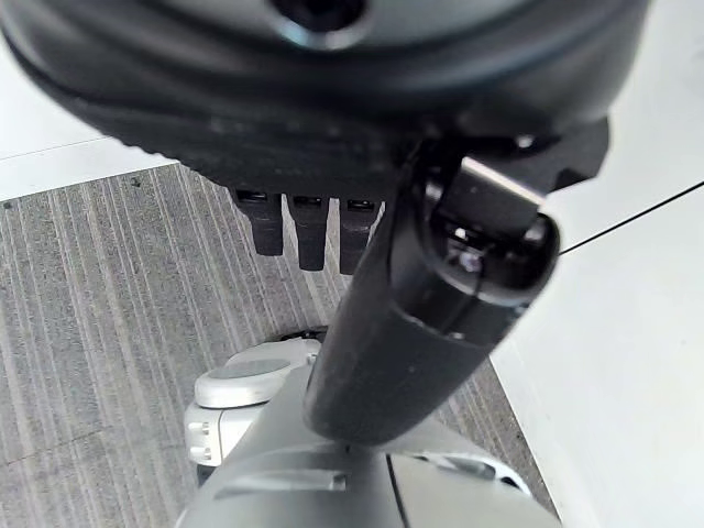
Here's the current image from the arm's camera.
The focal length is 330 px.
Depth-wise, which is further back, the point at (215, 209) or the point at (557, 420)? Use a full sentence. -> Between the point at (557, 420) and the point at (215, 209), the one that lies farther from the camera is the point at (215, 209).
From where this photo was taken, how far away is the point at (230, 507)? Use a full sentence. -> Along the camera's viewing axis, the point at (230, 507) is 76 mm out.
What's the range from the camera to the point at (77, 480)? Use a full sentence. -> The distance between the lens and the point at (77, 480) is 502 mm.
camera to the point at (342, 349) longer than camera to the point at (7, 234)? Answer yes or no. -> No
